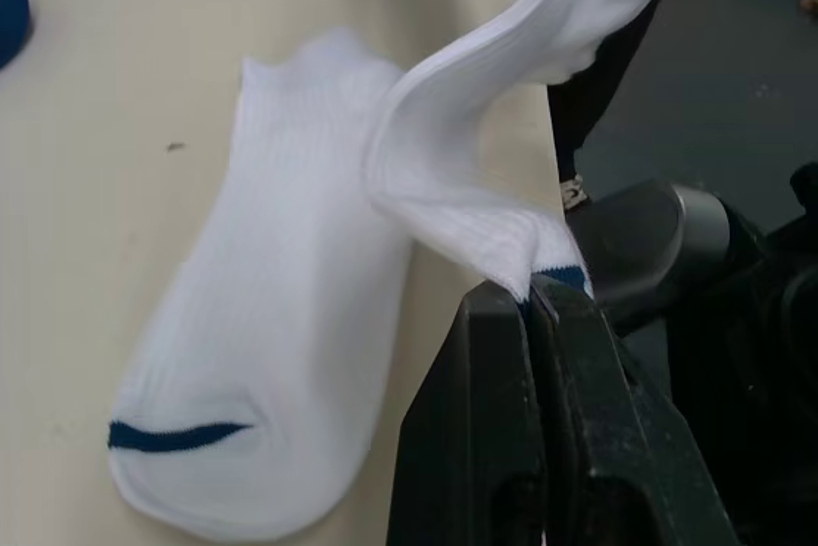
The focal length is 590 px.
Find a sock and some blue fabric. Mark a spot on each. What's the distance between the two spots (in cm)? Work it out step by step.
Sock: at (247, 408), depth ≈ 18.1 cm
Blue fabric: at (122, 436), depth ≈ 17.0 cm
Gap across the image ≈ 3.3 cm
Depth gap = 18.1 - 17.0 = 1.1 cm
Distance = √(gap across the image² + depth gap²) = √(3.3² + 1.1²) = 3.5 cm
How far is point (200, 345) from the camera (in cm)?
19.1
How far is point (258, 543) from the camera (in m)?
0.162
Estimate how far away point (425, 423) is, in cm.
6.5
